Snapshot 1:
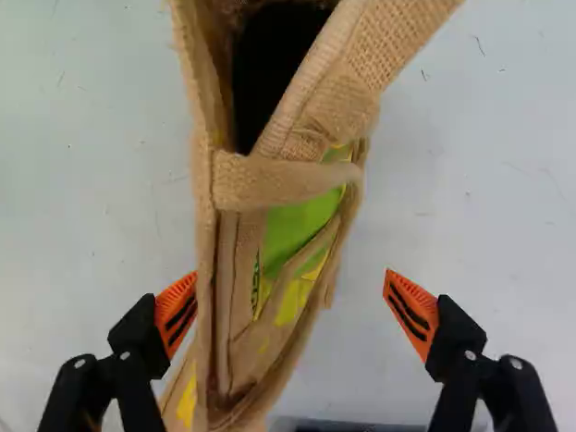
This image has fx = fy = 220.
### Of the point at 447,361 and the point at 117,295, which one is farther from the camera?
the point at 117,295

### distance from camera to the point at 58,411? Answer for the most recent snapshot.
approx. 3.1in

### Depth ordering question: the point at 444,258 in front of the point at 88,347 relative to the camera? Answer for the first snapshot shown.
yes

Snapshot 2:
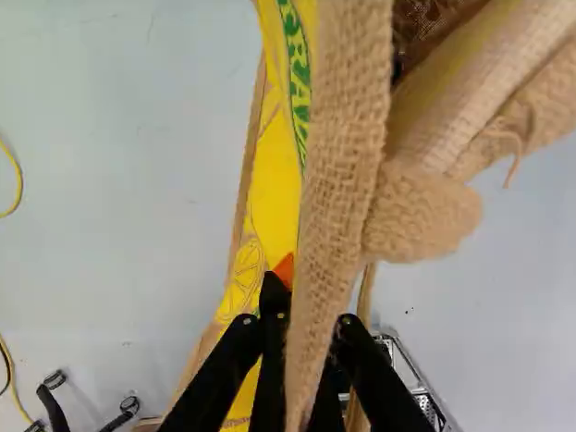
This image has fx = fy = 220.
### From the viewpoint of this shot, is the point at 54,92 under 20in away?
no

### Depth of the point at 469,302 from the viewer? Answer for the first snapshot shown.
approx. 15.8in

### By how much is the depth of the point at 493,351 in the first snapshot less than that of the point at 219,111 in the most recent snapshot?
14.1in

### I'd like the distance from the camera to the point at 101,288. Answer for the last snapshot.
approx. 34.6in

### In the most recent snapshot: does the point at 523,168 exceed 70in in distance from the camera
no

